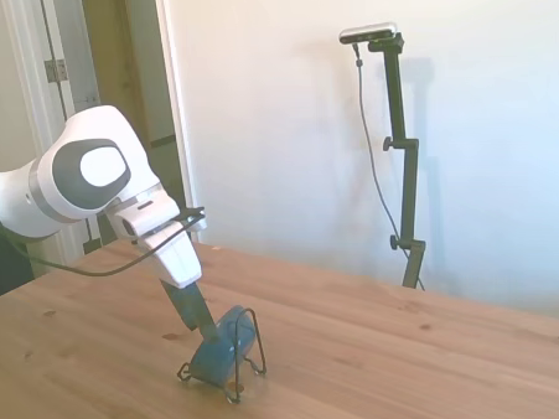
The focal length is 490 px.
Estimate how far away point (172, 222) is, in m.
0.614
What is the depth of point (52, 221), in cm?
59.0
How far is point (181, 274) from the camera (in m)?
0.594
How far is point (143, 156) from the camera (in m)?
0.663
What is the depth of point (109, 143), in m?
0.606
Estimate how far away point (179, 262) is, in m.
0.595
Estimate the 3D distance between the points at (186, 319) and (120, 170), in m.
0.271
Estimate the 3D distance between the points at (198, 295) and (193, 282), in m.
0.022
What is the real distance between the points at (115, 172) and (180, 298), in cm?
24.5
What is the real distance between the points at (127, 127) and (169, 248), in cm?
18.0
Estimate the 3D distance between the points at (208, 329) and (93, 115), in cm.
32.2
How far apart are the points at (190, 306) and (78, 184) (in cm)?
22.1
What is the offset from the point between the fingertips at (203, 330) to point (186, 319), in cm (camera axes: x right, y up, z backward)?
-2.7, 0.6, -3.4
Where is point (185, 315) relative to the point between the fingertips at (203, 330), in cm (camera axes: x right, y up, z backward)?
-2.9, 1.2, -3.4
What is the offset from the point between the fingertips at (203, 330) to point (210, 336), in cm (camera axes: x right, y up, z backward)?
0.9, 0.7, 4.7
